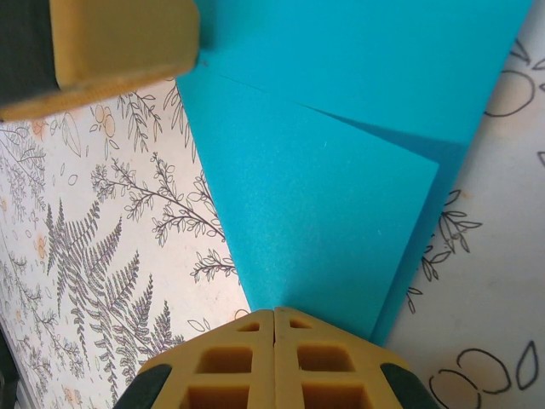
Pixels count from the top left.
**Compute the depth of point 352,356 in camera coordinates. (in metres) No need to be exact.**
0.07m

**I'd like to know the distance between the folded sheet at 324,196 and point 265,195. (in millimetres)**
19mm

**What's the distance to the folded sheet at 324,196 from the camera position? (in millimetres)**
81mm

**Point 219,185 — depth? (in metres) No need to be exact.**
0.10m

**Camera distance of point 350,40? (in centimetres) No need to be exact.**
7cm

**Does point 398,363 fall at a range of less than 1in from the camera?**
nope

